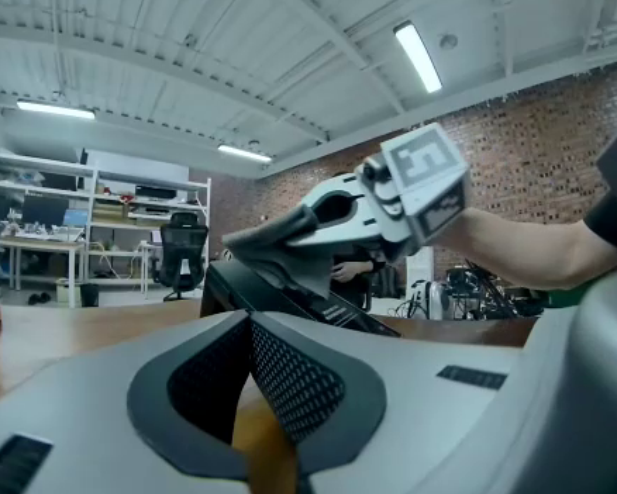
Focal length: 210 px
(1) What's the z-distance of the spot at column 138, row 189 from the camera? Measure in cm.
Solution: I'd estimate 253.9 centimetres.
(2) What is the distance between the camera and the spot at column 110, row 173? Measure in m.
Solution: Its depth is about 2.108 metres.
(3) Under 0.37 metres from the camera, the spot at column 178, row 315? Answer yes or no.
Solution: No
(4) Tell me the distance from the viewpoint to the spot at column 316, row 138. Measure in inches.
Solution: Depth: 140.3 inches.
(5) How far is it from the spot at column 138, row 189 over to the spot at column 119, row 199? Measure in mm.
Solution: Roughly 473 millimetres.
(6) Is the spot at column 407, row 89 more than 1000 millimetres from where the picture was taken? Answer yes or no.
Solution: Yes
